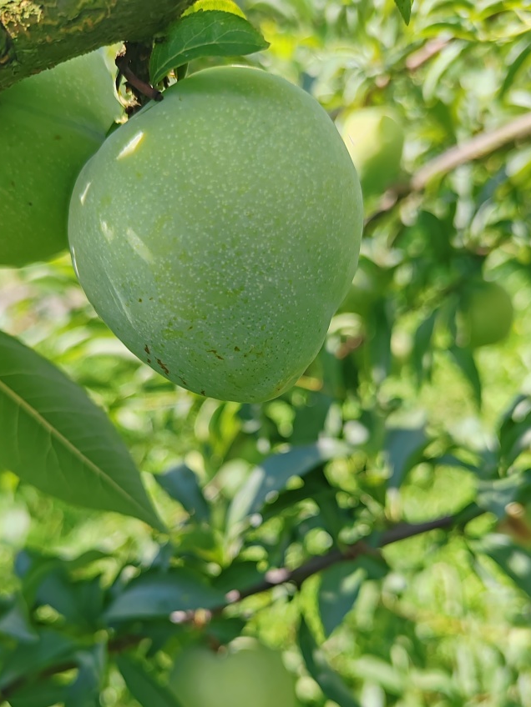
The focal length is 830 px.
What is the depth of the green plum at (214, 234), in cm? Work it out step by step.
Opposite edges: (219, 67), (221, 401)
Physical size ≈ 5.6 cm
Apparent size = √((221 - 219)² + (401 - 67)²) = 334 px
Depth = focal length · physical size / apparent size = 830 · 5.6 / 334 = 13.9 cm
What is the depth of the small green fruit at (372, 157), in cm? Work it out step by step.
Opposite edges: (363, 108), (392, 187)
Physical size ≈ 3.4 cm
Apparent size = √((392 - 363)² + (187 - 108)²) = 84 px
Depth = focal length · physical size / apparent size = 830 · 3.4 / 84 = 33.6 cm
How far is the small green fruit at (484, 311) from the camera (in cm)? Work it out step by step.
Opposite edges: (486, 281), (486, 345)
Physical size ≈ 2.9 cm
Apparent size = 345 - 281 = 64 px
Depth = focal length · physical size / apparent size = 830 · 2.9 / 64 = 37.6 cm
